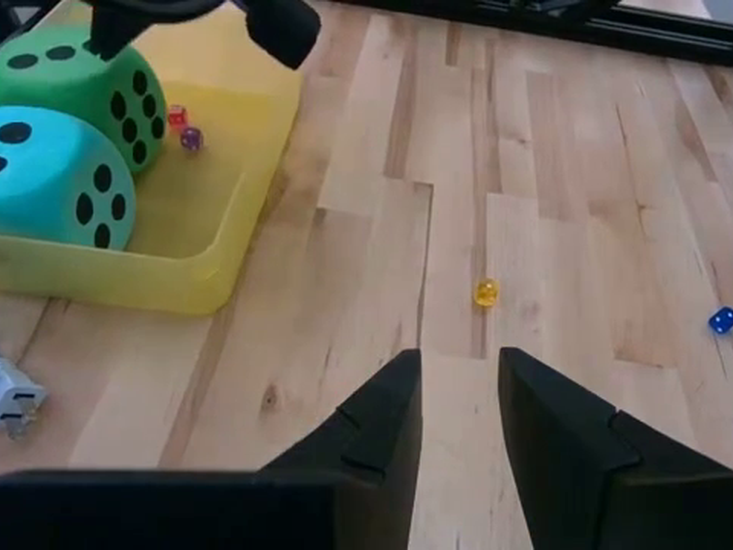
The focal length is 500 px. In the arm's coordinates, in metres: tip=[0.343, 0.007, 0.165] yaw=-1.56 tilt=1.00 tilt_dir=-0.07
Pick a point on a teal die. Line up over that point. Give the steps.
Teal die: pixel (28, 177)
Where the gripper would land: (398, 524)
Error right in the picture ≈ -0.199 m
Error up in the picture ≈ 0.140 m
Picture right, in the arm's axes = (cos(yaw), sin(yaw)) = (cos(-1.56), sin(-1.56)) = (0.011, -1.000)
Picture up, in the arm's axes = (-sin(yaw), cos(yaw)) = (1.000, 0.011)
Move = error right × picture right + error up × picture up = -0.199 × (0.011, -1.000) + 0.140 × (1.000, 0.011) = (0.138, 0.201) m
Goal = tip + move = (0.343, 0.007) + (0.138, 0.201) = (0.481, 0.208) m
Distance to move = √(0.138² + 0.201²) = 0.244 m
Lined up to begin with (within 0.02 m)? 0.244 ≥ 0.02, so no
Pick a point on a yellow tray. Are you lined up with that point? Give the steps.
Yellow tray: pixel (202, 190)
Where the gripper would land: (398, 524)
Error right in the picture ≈ -0.152 m
Error up in the picture ≈ 0.221 m
Picture right, in the arm's axes = (cos(yaw), sin(yaw)) = (cos(-1.56), sin(-1.56)) = (0.011, -1.000)
Picture up, in the arm's axes = (-sin(yaw), cos(yaw)) = (1.000, 0.011)
Move = error right × picture right + error up × picture up = -0.152 × (0.011, -1.000) + 0.221 × (1.000, 0.011) = (0.219, 0.154) m
Goal = tip + move = (0.343, 0.007) + (0.219, 0.154) = (0.562, 0.161) m
Distance to move = √(0.219² + 0.154²) = 0.268 m
Lined up (within 0.02 m)? 0.268 ≥ 0.02, so no
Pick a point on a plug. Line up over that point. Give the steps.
Plug: pixel (19, 396)
Where the gripper would land: (398, 524)
Error right in the picture ≈ -0.194 m
Error up in the picture ≈ 0.050 m
Picture right, in the arm's axes = (cos(yaw), sin(yaw)) = (cos(-1.56), sin(-1.56)) = (0.011, -1.000)
Picture up, in the arm's axes = (-sin(yaw), cos(yaw)) = (1.000, 0.011)
Move = error right × picture right + error up × picture up = -0.194 × (0.011, -1.000) + 0.050 × (1.000, 0.011) = (0.048, 0.195) m
Goal = tip + move = (0.343, 0.007) + (0.048, 0.195) = (0.391, 0.202) m
Distance to move = √(0.048² + 0.195²) = 0.201 m
Lined up to begin with (within 0.02 m)? 0.201 ≥ 0.02, so no
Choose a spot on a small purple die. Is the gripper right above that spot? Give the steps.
Small purple die: pixel (191, 138)
Where the gripper would land: (398, 524)
Error right in the picture ≈ -0.169 m
Error up in the picture ≈ 0.266 m
Picture right, in the arm's axes = (cos(yaw), sin(yaw)) = (cos(-1.56), sin(-1.56)) = (0.011, -1.000)
Picture up, in the arm's axes = (-sin(yaw), cos(yaw)) = (1.000, 0.011)
Move = error right × picture right + error up × picture up = -0.169 × (0.011, -1.000) + 0.266 × (1.000, 0.011) = (0.264, 0.172) m
Goal = tip + move = (0.343, 0.007) + (0.264, 0.172) = (0.607, 0.179) m
Distance to move = √(0.264² + 0.172²) = 0.315 m
Lined up (within 0.02 m)? 0.315 ≥ 0.02, so no
